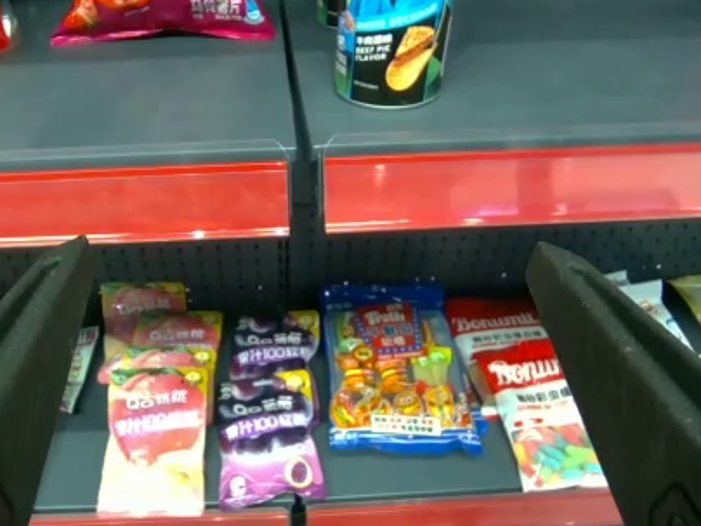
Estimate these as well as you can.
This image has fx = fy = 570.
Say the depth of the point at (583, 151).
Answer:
31.4cm.
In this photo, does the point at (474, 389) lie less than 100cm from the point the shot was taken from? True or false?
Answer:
True.
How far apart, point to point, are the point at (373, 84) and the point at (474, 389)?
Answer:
44.0cm.
